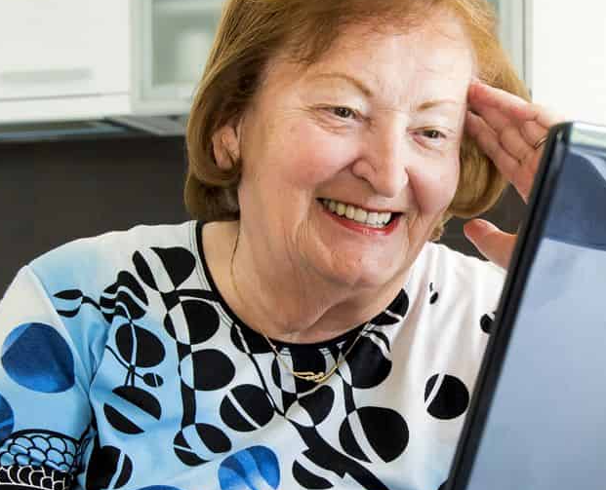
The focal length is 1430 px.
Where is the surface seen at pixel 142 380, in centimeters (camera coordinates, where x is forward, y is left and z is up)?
(130, 14, -12)

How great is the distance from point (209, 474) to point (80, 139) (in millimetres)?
2555

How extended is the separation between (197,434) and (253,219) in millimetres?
231

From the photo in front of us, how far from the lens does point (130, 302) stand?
135cm

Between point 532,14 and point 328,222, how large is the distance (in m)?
1.76

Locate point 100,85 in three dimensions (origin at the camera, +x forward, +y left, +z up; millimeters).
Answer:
(3342, 462, 364)

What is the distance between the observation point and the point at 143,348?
4.33ft

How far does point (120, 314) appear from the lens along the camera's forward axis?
52.4 inches

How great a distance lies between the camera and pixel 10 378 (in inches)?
48.0

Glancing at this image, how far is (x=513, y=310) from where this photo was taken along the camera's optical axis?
25.3 inches

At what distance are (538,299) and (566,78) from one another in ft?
7.73

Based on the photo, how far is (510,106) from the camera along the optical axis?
1365mm

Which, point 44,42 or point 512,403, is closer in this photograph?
point 512,403

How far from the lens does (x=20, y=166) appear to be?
3.78 m

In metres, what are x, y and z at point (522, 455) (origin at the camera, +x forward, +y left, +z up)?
(0.66, -0.10, -0.10)

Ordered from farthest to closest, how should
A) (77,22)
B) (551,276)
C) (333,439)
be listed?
(77,22) > (333,439) > (551,276)

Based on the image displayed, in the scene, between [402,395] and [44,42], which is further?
[44,42]

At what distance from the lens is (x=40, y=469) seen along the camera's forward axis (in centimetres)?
121

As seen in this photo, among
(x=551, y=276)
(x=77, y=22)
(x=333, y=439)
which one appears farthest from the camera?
(x=77, y=22)

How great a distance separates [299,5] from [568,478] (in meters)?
0.76

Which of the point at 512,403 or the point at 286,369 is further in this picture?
the point at 286,369

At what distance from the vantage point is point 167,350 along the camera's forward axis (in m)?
1.33

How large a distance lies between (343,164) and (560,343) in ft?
2.22
